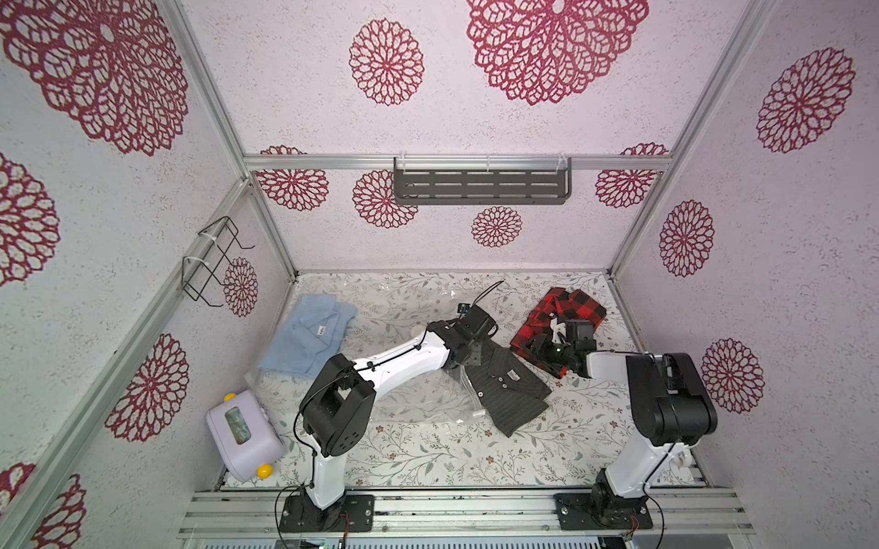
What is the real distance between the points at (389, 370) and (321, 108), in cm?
71.2
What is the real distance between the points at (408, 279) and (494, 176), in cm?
46.2
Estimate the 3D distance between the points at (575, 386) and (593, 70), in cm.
79.5
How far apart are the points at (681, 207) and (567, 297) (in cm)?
39.2
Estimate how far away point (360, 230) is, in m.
1.149
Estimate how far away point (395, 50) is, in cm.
76.4
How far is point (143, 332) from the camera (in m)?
0.618
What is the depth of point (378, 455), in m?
0.835
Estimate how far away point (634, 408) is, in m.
0.544
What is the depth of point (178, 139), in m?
0.730
